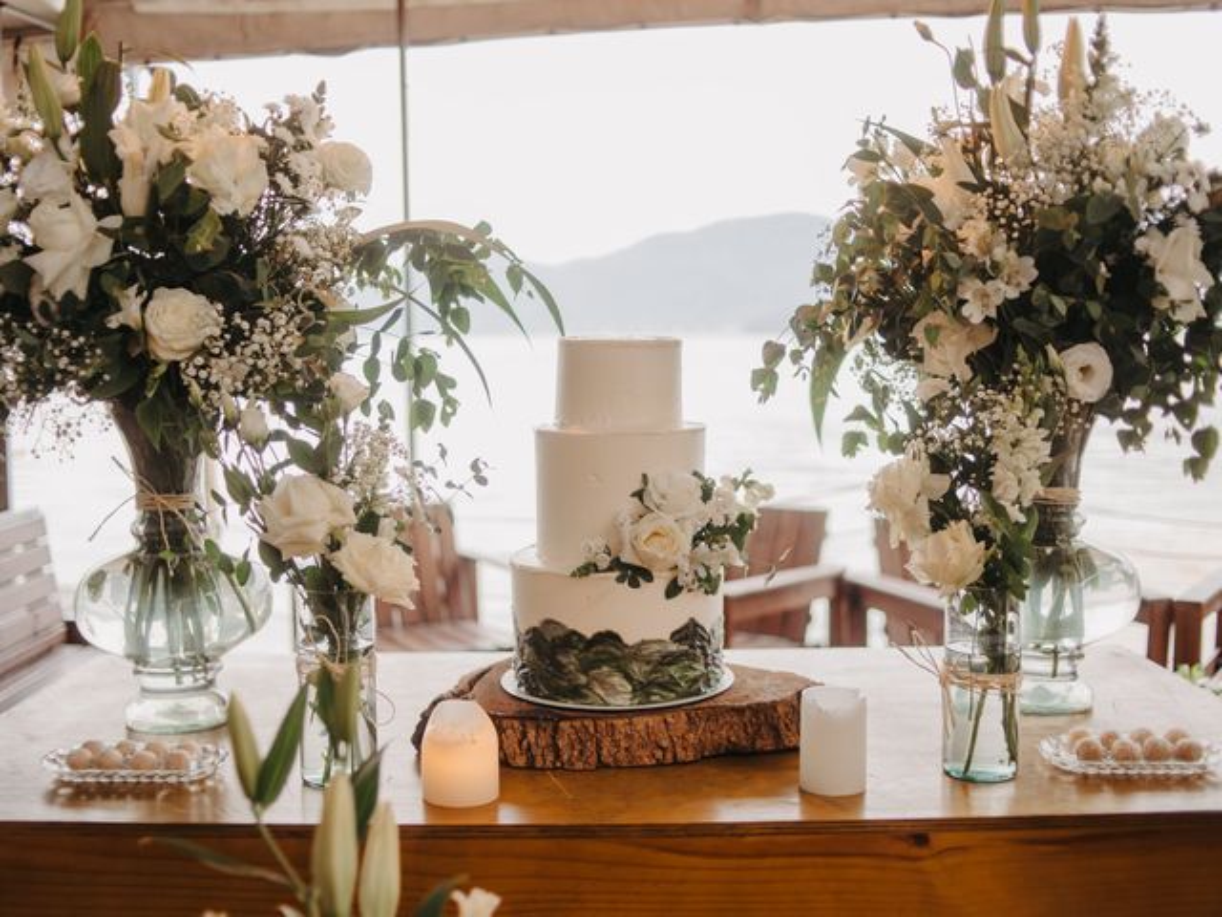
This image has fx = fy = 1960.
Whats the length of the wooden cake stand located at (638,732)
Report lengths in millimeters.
404
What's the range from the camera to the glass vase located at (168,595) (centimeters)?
209.9
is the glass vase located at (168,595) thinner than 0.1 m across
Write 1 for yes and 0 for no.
0
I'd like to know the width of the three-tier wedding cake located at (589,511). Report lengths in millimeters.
216
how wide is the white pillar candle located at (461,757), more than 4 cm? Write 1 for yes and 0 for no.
1
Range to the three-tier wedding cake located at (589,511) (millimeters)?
2083
